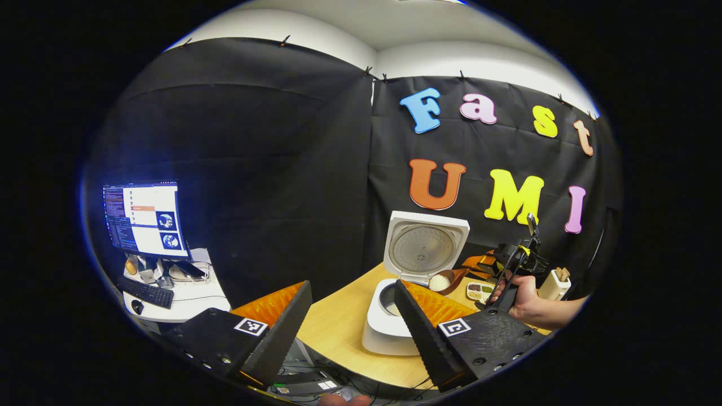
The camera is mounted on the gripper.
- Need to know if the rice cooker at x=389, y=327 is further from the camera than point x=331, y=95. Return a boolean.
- false
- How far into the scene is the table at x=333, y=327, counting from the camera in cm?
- 40 centimetres
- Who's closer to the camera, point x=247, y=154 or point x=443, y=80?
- point x=247, y=154
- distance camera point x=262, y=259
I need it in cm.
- 73 centimetres
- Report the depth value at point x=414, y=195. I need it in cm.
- 98 centimetres
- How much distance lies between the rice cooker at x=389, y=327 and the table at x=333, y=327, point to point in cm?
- 22 centimetres
